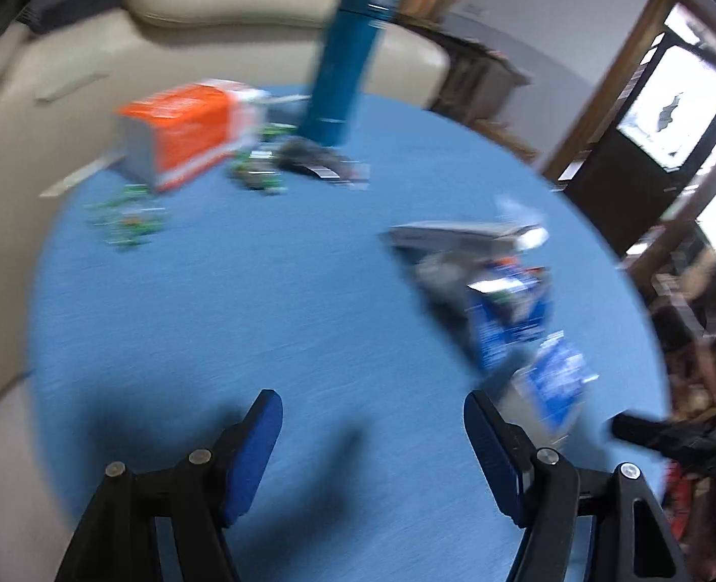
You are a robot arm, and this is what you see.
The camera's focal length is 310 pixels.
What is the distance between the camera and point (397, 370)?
Maybe 193 mm.
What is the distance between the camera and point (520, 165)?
Maybe 597 mm.
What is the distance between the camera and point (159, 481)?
Maybe 62 mm.
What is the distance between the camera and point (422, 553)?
Maybe 123 mm.
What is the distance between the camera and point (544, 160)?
Maybe 1989 mm.
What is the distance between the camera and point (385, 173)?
Maybe 346 mm.
